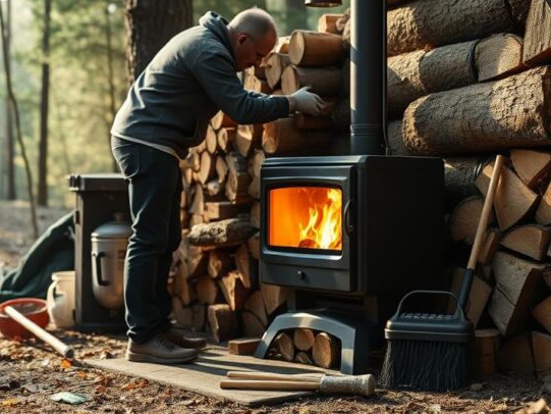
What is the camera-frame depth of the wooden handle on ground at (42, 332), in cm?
450.0
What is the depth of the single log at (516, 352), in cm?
369.7
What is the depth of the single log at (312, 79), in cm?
473.4
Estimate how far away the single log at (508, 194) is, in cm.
376.4
